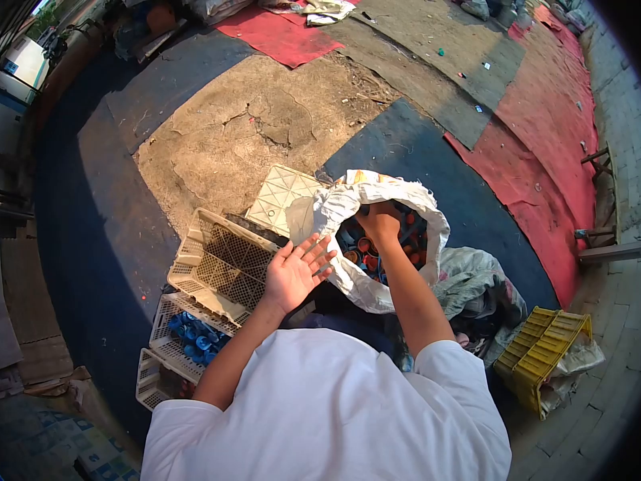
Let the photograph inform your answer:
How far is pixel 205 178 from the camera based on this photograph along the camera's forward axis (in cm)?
155.3

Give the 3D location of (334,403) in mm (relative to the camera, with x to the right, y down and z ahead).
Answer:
(20, 177, 226)

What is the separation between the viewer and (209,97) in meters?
1.598

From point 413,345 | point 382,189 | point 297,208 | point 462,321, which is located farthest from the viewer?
point 462,321

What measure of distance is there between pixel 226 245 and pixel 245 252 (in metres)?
0.102

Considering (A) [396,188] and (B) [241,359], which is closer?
(B) [241,359]

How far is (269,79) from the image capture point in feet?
5.369

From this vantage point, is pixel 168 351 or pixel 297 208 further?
pixel 168 351

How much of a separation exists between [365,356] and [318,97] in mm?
1749

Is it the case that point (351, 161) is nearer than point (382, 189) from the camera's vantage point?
No

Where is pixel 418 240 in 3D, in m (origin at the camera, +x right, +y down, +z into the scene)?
(0.289, 0.000, 0.684)

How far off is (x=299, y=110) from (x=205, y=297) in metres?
1.387

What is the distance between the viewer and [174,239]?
4.932 ft

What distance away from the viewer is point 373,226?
586mm

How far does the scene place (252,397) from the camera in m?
0.232

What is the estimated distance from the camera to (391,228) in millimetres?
569

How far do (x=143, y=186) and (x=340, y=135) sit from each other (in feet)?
5.197

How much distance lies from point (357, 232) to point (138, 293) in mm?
1832

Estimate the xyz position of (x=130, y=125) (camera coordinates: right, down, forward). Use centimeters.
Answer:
(-176.3, -111.0, 161.3)

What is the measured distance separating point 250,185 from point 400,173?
39.71 inches

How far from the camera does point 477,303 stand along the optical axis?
0.682 m

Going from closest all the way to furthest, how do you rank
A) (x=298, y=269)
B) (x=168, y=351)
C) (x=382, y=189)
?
(x=298, y=269)
(x=382, y=189)
(x=168, y=351)

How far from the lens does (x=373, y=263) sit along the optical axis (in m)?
0.680
